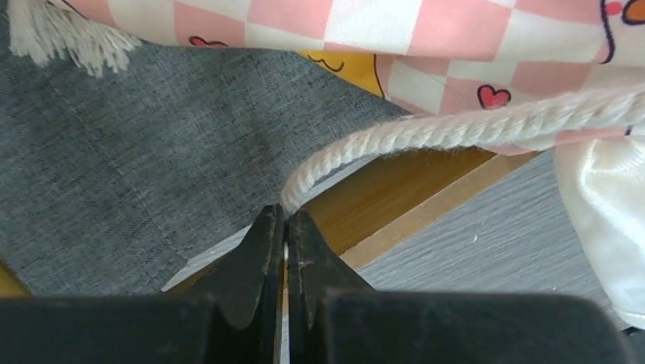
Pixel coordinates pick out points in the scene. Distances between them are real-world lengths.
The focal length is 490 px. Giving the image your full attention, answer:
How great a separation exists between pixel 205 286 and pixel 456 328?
60 millimetres

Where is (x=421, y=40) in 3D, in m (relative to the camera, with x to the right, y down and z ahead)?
(0.021, -0.030, 0.104)

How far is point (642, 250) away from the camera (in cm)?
15.7

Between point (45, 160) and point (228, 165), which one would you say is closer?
point (45, 160)

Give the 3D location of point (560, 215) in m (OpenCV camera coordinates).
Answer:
(0.145, 0.020, 0.308)

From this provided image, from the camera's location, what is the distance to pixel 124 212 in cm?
17.1

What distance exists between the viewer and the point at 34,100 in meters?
0.150

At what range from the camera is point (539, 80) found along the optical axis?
0.114 meters

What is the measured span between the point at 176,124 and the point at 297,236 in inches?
3.05

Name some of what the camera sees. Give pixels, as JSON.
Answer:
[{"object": "cord", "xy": [513, 117]}]

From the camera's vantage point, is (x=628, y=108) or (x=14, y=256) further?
(x=14, y=256)

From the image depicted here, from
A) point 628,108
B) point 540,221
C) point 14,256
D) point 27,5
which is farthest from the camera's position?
point 540,221

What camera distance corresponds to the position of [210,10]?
0.334 ft

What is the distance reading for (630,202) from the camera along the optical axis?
0.494 feet

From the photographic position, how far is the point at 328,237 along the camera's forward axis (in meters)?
0.181

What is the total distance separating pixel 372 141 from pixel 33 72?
4.33 inches

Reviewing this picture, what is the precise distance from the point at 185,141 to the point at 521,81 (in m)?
0.111

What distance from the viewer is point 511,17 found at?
104 millimetres
